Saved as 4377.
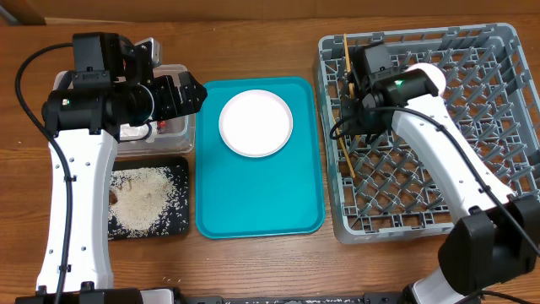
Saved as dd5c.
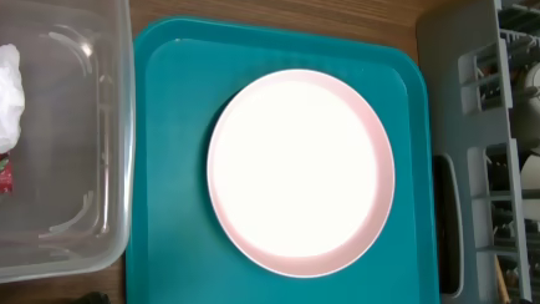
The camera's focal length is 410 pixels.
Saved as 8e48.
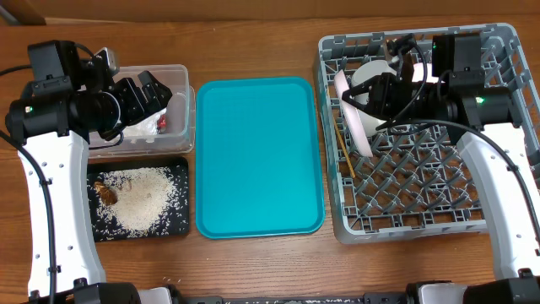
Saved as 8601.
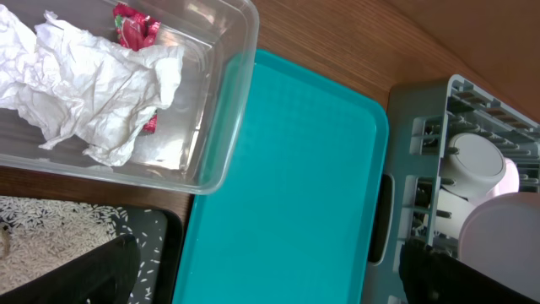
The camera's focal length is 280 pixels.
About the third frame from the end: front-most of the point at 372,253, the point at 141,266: the point at 141,266
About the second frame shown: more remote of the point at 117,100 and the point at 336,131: the point at 336,131
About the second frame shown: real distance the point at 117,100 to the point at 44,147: 111mm
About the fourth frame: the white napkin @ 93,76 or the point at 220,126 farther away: the point at 220,126
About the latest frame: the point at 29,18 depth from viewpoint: 256mm
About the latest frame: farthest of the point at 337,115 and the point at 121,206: the point at 337,115
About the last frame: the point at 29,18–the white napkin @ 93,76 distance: 89mm
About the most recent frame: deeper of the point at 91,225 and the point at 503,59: the point at 503,59
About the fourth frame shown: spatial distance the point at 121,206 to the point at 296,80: 278mm
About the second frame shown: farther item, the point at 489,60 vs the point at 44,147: the point at 489,60
